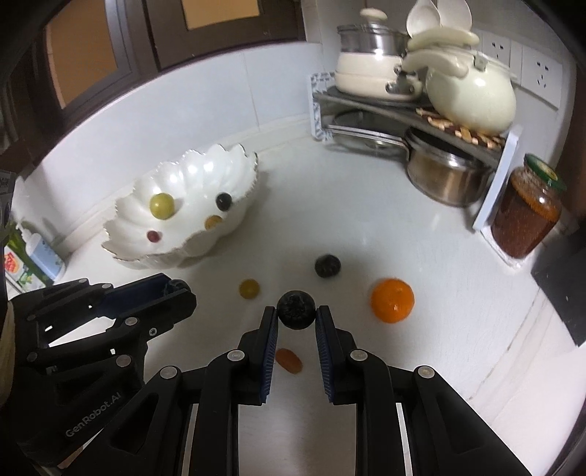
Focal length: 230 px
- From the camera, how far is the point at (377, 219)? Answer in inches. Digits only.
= 12.1
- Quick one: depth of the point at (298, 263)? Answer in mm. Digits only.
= 274
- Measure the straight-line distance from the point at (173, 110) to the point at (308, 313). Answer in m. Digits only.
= 0.464
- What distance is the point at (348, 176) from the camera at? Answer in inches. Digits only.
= 15.1
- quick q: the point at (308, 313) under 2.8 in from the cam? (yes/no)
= No.
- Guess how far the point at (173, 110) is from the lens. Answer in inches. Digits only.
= 13.3
